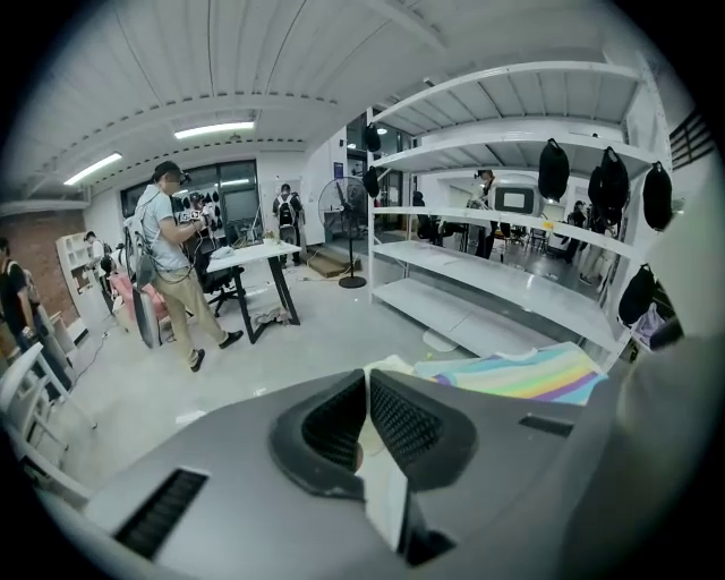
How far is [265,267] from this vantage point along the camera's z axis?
3.18 m

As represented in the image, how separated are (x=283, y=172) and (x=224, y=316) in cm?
357.5

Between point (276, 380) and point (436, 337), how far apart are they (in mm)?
1297

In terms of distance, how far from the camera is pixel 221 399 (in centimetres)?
82.4

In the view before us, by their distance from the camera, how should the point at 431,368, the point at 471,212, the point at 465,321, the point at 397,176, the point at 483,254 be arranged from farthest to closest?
the point at 397,176
the point at 483,254
the point at 465,321
the point at 471,212
the point at 431,368

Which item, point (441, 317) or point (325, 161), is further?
point (325, 161)

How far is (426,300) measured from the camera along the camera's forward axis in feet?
5.37

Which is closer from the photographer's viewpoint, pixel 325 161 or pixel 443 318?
pixel 443 318

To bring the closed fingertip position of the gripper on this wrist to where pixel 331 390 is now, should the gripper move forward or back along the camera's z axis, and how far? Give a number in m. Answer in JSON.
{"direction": "back", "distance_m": 0.031}

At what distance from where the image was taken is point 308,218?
3913 mm

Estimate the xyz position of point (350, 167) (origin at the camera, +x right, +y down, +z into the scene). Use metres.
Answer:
(-0.422, -3.648, 4.481)

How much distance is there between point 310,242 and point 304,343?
333.1cm

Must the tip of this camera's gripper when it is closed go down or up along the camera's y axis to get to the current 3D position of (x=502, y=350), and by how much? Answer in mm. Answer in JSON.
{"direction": "down", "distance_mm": 381}

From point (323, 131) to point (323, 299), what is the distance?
3.50 metres

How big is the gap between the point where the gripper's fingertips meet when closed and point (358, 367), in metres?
1.17

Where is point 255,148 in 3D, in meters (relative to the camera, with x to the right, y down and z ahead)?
(-2.494, -3.195, 2.846)

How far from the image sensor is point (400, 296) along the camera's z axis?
1.75m

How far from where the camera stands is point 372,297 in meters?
1.96

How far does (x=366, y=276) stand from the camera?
270.6 centimetres

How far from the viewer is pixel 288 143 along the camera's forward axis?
10.326 ft

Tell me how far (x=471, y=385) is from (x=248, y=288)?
292.7cm

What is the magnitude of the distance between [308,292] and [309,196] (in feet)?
9.45

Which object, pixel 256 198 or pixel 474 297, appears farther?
pixel 256 198

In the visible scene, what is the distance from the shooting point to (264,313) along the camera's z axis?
5.445 feet

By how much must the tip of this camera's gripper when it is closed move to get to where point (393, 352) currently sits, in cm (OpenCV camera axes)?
(21.9, 45.2, 116.9)

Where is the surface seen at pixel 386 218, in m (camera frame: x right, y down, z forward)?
(0.773, -2.460, 5.672)

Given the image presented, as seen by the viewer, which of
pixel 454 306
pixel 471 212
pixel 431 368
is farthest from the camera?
pixel 454 306
